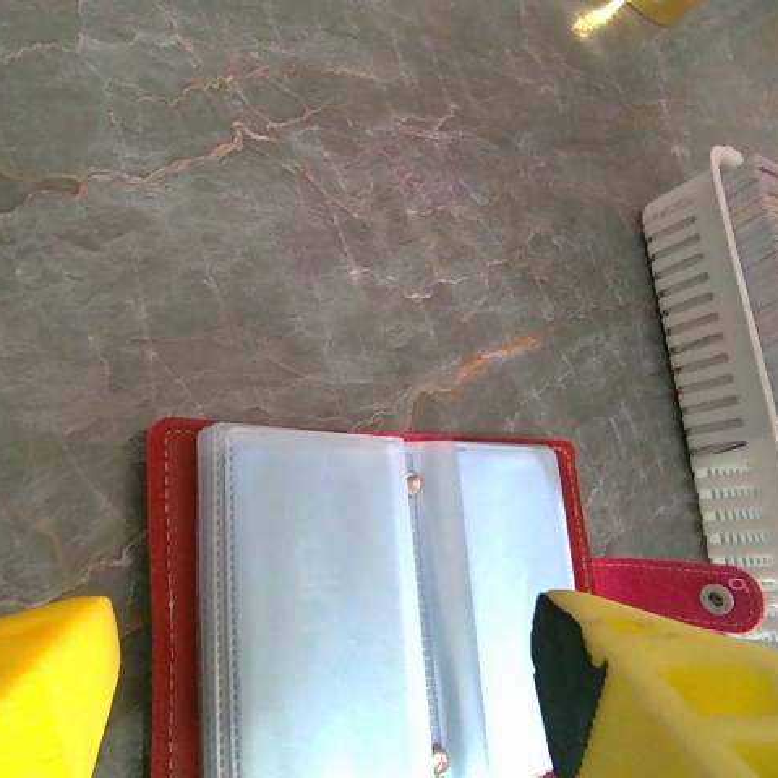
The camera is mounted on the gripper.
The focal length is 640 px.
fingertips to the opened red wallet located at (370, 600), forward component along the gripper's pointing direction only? 0.050 m.
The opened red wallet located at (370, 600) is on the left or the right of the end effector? Right.
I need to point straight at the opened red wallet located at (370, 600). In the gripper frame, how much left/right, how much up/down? Right by 0.012 m and down by 0.043 m.
